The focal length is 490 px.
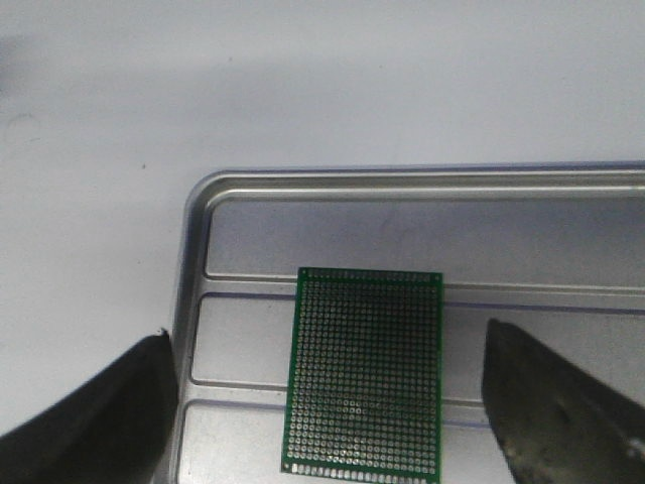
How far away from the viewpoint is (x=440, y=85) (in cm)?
23.2

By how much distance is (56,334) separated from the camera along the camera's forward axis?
9.11 inches

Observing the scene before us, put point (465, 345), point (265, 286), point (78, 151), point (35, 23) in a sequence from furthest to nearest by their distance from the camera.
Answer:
1. point (35, 23)
2. point (78, 151)
3. point (265, 286)
4. point (465, 345)

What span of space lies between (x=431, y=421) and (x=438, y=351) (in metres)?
0.026

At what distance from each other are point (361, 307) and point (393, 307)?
13 mm

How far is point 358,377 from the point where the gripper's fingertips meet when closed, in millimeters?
89

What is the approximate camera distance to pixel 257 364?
20.9 cm

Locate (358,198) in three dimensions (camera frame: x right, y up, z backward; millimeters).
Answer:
(17, 14, -221)

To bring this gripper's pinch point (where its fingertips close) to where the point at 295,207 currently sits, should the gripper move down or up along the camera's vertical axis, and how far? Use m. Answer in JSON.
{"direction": "up", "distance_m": 0.043}

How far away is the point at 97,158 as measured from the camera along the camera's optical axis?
0.254m

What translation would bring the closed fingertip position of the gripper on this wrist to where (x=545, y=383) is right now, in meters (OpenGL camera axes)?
(0.036, 0.005, 0.029)

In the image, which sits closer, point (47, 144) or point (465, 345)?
point (465, 345)

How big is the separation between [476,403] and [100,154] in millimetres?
211

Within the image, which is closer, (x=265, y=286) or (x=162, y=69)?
(x=265, y=286)

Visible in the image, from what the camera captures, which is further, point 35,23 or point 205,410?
point 35,23

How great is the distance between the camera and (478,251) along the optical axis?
0.675 ft

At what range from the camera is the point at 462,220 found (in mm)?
210

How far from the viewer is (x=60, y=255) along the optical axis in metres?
0.242

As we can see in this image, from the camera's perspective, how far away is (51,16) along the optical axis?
286 millimetres

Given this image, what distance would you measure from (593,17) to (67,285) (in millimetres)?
274

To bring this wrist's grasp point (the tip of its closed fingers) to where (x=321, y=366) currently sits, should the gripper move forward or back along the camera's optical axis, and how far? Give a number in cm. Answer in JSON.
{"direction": "forward", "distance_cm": 8.7}

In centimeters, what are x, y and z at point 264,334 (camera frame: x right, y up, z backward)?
(-2.3, -4.4, -21.2)

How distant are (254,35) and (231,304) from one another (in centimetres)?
13.9

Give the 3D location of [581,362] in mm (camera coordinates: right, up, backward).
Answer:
(98, -50, -188)

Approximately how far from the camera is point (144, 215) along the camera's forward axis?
24.1cm

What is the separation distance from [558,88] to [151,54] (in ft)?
0.664

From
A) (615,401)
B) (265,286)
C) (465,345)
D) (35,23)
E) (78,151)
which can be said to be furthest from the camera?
(35,23)
